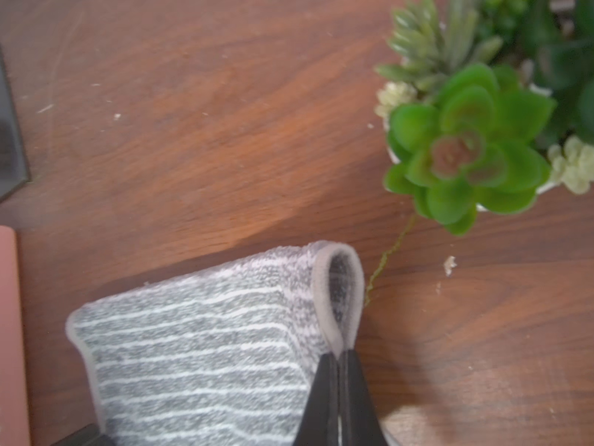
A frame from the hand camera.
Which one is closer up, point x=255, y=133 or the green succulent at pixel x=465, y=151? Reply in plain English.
Between point x=255, y=133 and the green succulent at pixel x=465, y=151, the one closer to the camera is the green succulent at pixel x=465, y=151.
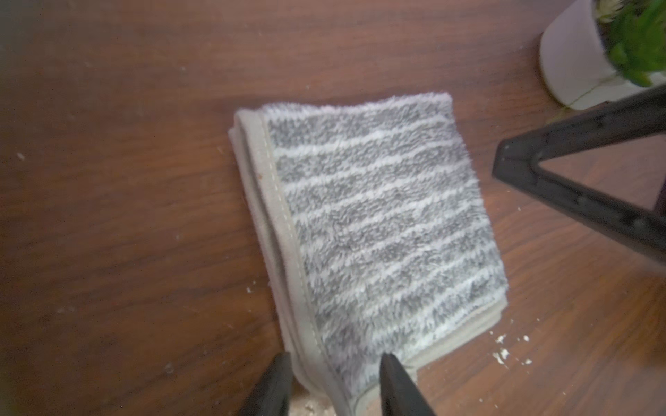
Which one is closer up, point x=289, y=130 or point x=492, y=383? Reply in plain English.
Between point x=289, y=130 and point x=492, y=383, the one closer to the camera is point x=289, y=130.
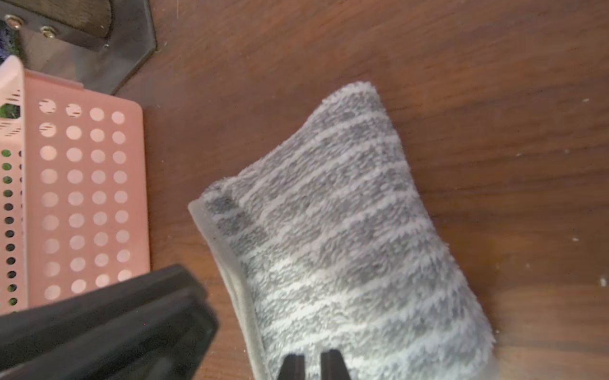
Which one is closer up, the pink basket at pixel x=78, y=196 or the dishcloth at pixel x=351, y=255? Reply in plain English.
Between the pink basket at pixel x=78, y=196 and the dishcloth at pixel x=351, y=255, the one closer to the camera is the dishcloth.
